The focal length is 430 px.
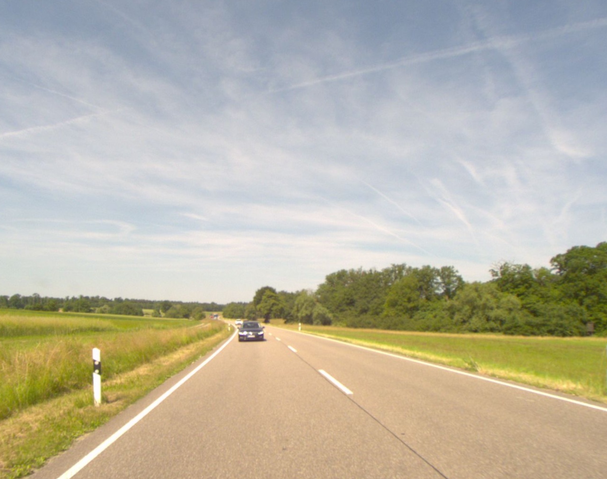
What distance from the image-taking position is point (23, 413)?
6942mm

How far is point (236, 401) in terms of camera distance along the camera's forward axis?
826cm

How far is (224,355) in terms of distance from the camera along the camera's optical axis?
737 inches

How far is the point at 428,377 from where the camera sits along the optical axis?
11871 mm

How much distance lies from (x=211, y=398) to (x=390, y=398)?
12.2ft

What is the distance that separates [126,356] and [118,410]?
7881 millimetres

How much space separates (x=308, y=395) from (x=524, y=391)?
491 centimetres

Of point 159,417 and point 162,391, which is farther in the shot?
point 162,391

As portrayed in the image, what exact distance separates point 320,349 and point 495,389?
12.9 meters

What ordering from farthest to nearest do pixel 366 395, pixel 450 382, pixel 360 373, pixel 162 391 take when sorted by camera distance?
pixel 360 373 → pixel 450 382 → pixel 162 391 → pixel 366 395

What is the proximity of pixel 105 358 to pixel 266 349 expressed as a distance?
1009 centimetres

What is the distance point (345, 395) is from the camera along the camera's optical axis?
344 inches

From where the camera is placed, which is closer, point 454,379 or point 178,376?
point 454,379

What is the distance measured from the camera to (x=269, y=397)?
8567 millimetres

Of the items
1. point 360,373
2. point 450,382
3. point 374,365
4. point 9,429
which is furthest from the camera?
point 374,365

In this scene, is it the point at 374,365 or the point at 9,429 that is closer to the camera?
the point at 9,429

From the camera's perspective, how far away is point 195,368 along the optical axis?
14.3 metres

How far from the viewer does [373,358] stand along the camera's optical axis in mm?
17095

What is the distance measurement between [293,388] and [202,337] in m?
25.9

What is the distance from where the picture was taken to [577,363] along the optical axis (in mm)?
27388

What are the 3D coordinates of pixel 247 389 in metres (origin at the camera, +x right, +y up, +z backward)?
(-1.30, -3.51, -9.58)

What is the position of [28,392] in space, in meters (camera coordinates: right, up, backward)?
(-5.50, -2.99, -7.68)

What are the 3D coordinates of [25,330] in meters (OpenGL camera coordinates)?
(-16.12, -5.14, -22.96)
